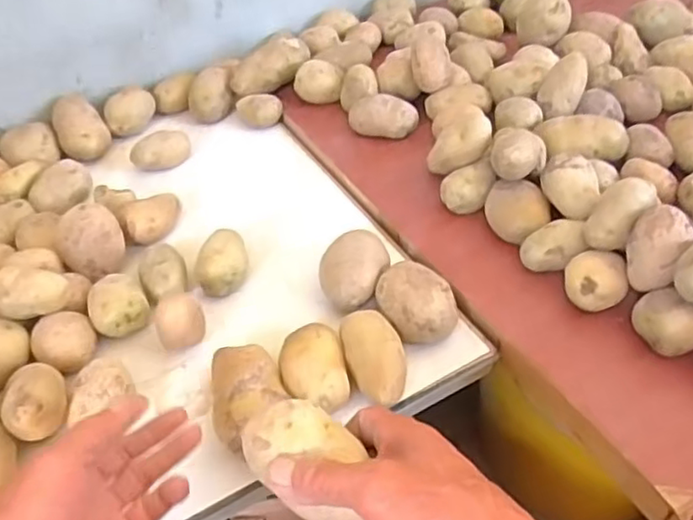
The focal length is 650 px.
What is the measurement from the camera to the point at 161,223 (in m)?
0.688

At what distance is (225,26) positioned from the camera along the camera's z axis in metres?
0.880

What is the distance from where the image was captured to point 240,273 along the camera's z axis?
624 millimetres

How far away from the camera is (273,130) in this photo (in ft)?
2.648

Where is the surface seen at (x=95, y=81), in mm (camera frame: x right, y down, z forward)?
(-320, -228, 833)

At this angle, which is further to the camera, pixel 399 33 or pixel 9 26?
pixel 399 33

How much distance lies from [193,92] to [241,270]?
12.73 inches

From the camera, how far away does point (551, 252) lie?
1.897 ft

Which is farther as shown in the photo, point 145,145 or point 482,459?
point 482,459

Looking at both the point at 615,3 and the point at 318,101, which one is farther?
the point at 615,3

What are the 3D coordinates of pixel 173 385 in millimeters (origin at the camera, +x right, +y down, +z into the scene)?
(-150, 109, 567)

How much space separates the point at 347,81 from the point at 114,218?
12.91 inches

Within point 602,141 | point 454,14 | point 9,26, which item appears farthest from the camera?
point 454,14

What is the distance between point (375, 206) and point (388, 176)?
4.4 cm

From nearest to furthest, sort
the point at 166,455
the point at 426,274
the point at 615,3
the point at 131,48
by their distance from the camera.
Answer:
the point at 166,455 < the point at 426,274 < the point at 131,48 < the point at 615,3

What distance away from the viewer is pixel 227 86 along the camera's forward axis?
834mm

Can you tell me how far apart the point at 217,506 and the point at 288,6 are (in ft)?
2.273

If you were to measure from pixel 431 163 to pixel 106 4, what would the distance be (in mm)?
443

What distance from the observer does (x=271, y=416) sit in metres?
0.372

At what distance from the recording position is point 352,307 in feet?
1.917

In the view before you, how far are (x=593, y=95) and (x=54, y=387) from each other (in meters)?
0.615

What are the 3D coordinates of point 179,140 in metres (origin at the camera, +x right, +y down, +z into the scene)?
(-0.197, -0.141, 0.770)

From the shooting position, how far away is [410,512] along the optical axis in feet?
0.988
